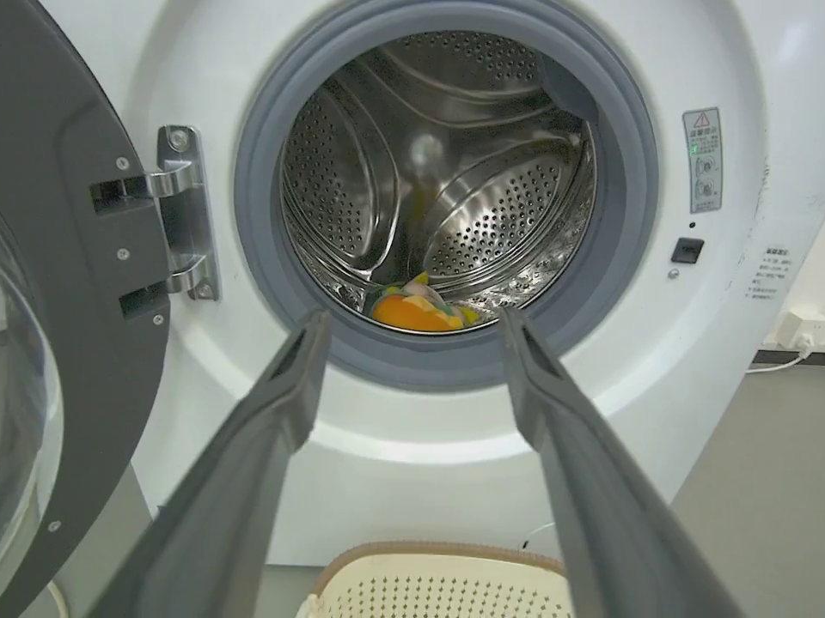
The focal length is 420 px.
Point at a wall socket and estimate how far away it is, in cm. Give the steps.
Location: (803, 323)
Opposite edges: (791, 349), (813, 311)
Span in pixels = √((813 − 791)² + (349 − 311)²) = 44 px
Real span ≈ 10.7 cm
Distance from the camera = focal length × real span / span in pixels = 420 × 10.7 / 44 = 102.1 cm
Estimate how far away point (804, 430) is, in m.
0.860
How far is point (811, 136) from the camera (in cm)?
29.3
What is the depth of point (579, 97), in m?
0.319
